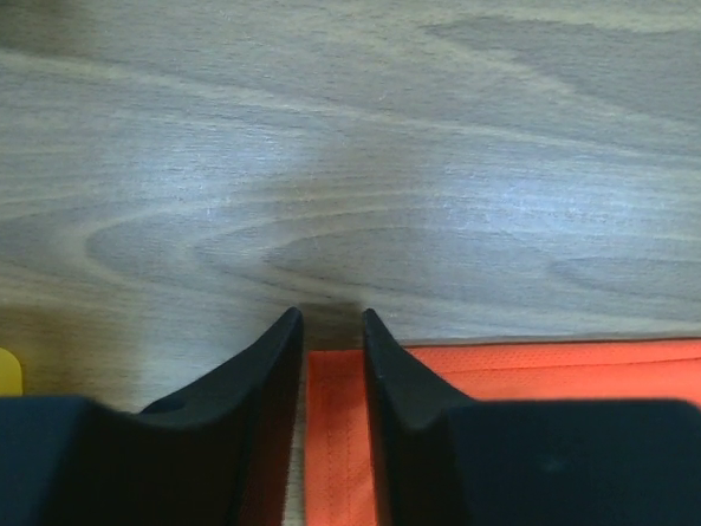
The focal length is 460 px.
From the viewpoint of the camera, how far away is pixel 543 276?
0.16 m

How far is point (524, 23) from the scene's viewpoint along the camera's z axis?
0.15 m

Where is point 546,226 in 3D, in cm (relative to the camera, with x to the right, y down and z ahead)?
(6.6, -1.2, 15.5)

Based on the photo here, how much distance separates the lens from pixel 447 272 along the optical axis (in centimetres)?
15.5

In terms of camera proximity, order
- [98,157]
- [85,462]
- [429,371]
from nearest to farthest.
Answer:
[85,462]
[429,371]
[98,157]

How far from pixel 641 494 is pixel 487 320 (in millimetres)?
132

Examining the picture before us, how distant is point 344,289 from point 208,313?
45 mm

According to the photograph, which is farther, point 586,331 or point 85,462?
point 586,331

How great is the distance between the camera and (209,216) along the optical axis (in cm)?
14.7

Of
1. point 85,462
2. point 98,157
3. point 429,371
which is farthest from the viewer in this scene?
point 98,157

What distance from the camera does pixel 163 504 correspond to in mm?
51

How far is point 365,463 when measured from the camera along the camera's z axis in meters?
0.16

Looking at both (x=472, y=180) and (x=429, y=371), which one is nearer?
(x=429, y=371)

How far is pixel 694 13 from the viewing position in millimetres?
149

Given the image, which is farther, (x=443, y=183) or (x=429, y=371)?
(x=443, y=183)

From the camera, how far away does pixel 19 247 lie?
0.14m

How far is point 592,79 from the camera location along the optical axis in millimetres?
150

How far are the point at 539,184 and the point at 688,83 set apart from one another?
0.06 metres

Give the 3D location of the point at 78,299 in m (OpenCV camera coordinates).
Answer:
(-0.088, 0.012, 0.148)

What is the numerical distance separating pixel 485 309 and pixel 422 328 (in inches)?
0.88

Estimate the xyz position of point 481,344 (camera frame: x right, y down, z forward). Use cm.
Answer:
(4.5, 2.8, 15.9)

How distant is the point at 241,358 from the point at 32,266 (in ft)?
0.30

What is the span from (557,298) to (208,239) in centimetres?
11.9
